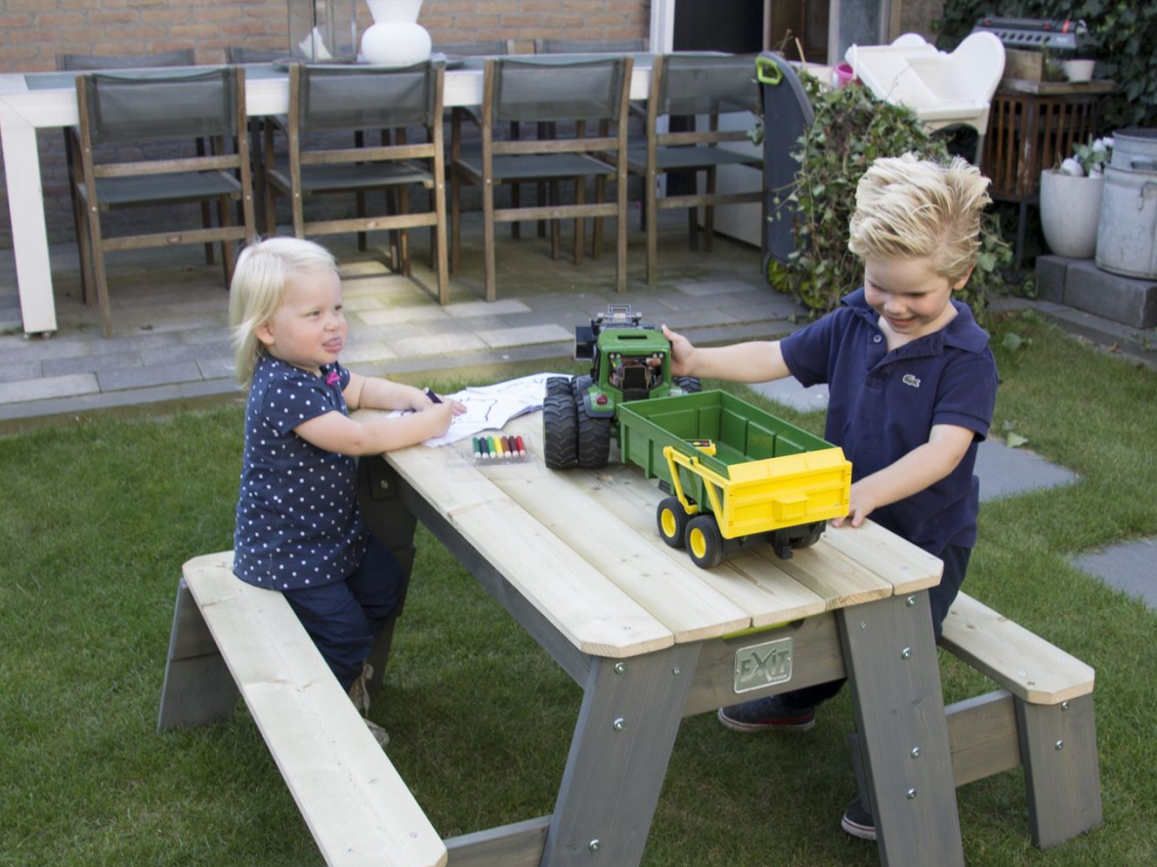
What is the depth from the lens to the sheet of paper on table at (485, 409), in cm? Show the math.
Opposite edges: (427, 444), (560, 374)
True size parallel to the image plane ≈ 30.2 cm
Apparent size = √((560 − 427)² + (444 − 374)²) = 150 px
Focal length ≈ 1370 px
Distance = focal length × true size / apparent size = 1370 × 30.2 / 150 = 275.8 cm
